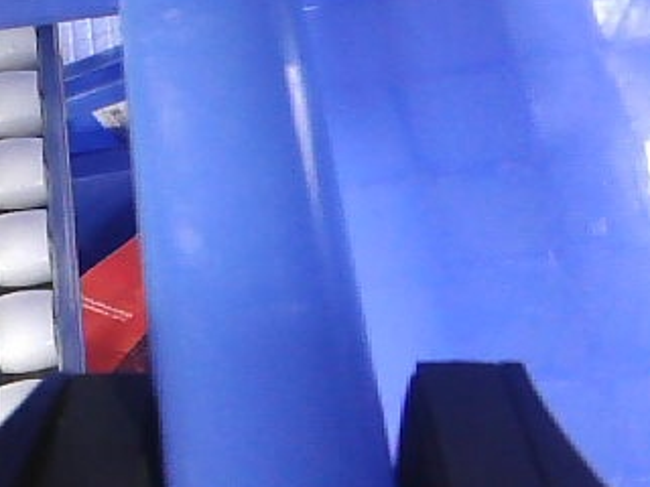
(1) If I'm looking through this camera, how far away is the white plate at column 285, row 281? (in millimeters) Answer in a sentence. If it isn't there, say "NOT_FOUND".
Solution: NOT_FOUND
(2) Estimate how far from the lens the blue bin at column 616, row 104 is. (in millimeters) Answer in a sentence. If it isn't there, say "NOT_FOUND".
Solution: Looking through the camera, the blue bin at column 616, row 104 is about 296 mm away.
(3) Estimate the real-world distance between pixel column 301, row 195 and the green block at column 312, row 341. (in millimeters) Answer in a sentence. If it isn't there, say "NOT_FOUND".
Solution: NOT_FOUND
